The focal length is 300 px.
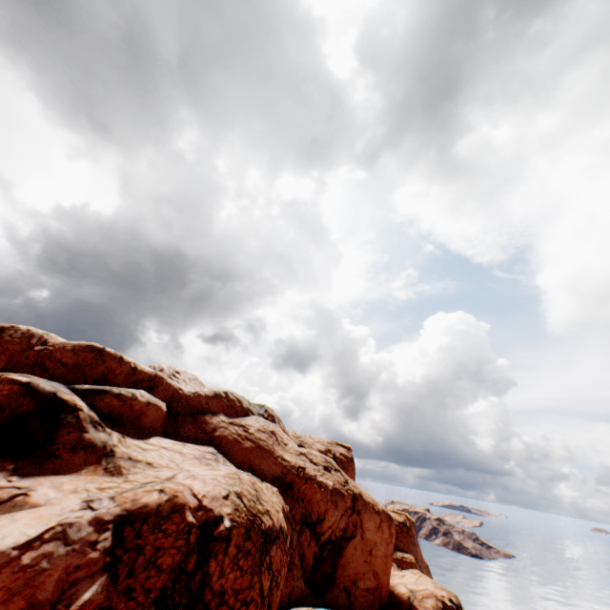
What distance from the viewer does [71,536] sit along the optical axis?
39.6 ft

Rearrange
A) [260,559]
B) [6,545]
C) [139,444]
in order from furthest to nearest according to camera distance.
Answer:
[139,444]
[260,559]
[6,545]

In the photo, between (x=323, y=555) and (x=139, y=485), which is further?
(x=323, y=555)

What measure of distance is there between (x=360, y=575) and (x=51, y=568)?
27.3 meters

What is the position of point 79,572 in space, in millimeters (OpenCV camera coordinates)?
(-8465, 10039, 11453)

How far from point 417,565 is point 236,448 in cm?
3816

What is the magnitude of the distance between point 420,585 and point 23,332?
44983 millimetres

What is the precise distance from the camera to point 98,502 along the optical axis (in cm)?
1436

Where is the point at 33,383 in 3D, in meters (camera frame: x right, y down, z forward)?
(-17.20, 4.99, 19.34)

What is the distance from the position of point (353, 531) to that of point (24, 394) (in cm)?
2923

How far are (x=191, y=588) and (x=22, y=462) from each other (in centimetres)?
1111

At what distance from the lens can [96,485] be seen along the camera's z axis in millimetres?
15945

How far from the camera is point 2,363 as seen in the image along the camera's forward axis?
923 inches

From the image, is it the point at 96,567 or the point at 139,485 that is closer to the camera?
the point at 96,567

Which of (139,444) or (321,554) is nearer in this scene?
(139,444)

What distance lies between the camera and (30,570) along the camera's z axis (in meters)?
10.5

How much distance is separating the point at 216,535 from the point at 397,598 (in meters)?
27.3

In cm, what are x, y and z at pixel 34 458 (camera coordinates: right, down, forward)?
(-1462, 833, 1650)

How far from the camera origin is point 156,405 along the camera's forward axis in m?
25.1

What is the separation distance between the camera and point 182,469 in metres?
19.0

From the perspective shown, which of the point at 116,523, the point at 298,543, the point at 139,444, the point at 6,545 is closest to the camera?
the point at 6,545

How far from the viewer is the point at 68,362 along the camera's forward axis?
979 inches

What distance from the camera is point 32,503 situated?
13727mm
